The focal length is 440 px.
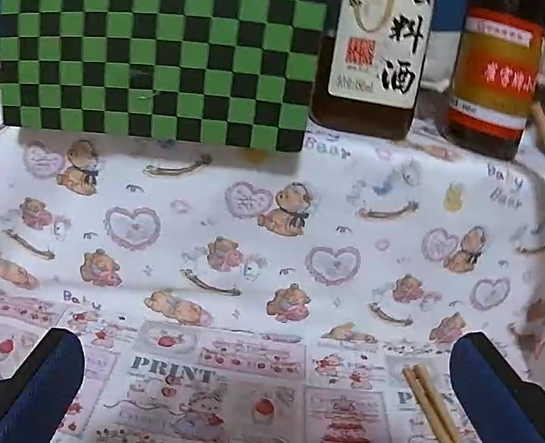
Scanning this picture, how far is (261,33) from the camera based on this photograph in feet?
0.646

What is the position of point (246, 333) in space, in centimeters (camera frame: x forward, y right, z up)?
(30.8, -1.8, -8.0)

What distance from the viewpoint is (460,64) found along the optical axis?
11.16 inches

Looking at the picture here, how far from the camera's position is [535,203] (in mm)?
270

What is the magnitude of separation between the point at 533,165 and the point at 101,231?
312 mm

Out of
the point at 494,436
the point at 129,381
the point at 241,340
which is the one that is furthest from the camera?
the point at 241,340

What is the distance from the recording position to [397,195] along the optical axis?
0.871 feet

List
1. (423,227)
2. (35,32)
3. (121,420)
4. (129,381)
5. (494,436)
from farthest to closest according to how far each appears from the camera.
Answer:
1. (423,227)
2. (129,381)
3. (121,420)
4. (35,32)
5. (494,436)

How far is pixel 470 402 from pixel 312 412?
17.0cm

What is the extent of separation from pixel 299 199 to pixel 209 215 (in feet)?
0.183

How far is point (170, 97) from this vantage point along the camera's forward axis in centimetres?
21.2

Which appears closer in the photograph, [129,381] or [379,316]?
[129,381]

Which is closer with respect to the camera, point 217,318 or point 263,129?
point 263,129

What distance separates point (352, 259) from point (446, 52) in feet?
0.547

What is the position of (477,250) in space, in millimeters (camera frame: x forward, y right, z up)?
(287, 146, -22)

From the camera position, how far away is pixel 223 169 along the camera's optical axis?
0.827 ft

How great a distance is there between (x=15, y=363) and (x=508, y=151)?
14.55 inches

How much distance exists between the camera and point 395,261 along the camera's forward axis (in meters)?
0.289

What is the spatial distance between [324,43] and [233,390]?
0.739 ft

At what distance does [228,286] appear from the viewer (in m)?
0.292

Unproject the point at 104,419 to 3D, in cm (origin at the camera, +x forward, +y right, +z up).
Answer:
(21.7, -9.4, -11.3)

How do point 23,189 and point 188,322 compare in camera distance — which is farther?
point 188,322

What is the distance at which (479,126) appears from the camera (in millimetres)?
278
